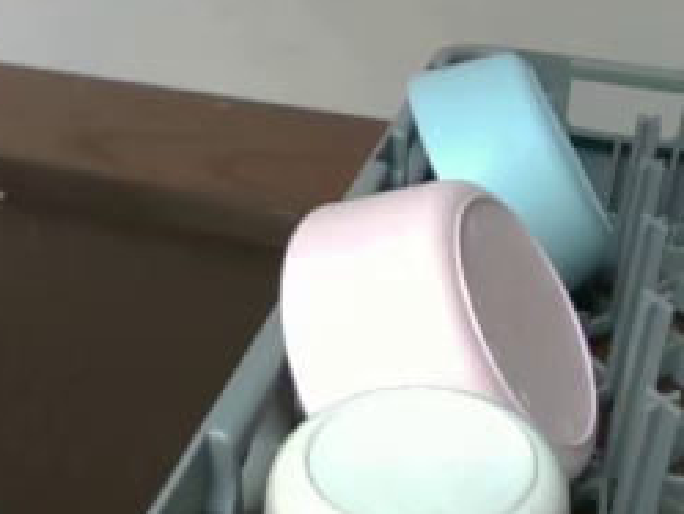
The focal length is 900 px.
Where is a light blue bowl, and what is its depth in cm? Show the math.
Position in the image: (493, 136)
Edges: (458, 68), (566, 284)
Size in pixels = √((566 - 458)² + (284 - 68)²) = 241 px
Real size ≈ 9.6 cm
Depth = focal length · real size / size in pixels = 900 · 9.6 / 241 = 35.9 cm
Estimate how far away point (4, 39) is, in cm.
66.4
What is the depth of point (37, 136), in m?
0.568
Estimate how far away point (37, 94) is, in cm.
62.6
